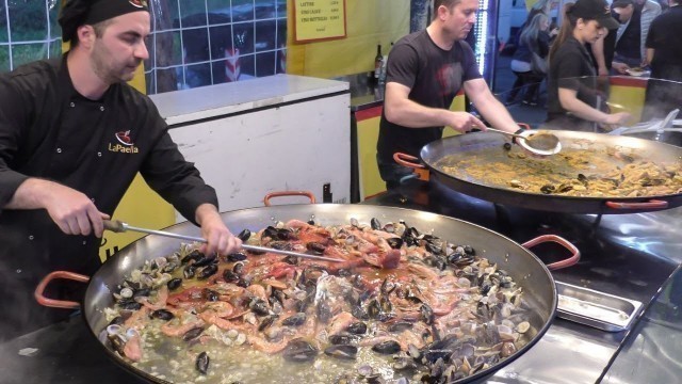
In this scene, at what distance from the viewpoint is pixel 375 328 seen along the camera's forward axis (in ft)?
5.53

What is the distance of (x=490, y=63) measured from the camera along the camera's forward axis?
23.1 feet

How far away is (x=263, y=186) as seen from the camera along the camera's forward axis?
399cm

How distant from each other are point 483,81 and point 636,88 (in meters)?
1.71

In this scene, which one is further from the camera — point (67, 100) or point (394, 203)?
point (394, 203)

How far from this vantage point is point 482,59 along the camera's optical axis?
7.02 metres

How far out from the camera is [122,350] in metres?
1.54

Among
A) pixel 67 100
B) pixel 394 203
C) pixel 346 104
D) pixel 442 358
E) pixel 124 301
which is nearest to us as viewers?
pixel 442 358

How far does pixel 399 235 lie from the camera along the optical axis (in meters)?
2.18

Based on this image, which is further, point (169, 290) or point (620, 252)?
point (620, 252)

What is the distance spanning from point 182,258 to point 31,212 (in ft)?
1.62

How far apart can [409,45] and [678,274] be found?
1.94 m

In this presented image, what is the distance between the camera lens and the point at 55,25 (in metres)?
3.26

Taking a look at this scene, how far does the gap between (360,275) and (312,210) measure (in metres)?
0.40

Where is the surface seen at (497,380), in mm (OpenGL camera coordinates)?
(370, -446, -1580)

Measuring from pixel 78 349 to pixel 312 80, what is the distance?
10.0 ft

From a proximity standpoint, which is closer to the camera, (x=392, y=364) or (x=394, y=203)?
(x=392, y=364)

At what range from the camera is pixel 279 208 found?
2283mm

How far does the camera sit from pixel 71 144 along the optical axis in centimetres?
212

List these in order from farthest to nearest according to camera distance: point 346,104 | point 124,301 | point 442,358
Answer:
point 346,104 > point 124,301 > point 442,358

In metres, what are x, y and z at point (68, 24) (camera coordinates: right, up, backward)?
(-0.83, 0.51, -2.03)

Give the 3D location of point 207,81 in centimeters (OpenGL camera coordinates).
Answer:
(-89, 73, -442)

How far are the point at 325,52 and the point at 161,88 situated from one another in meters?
1.48
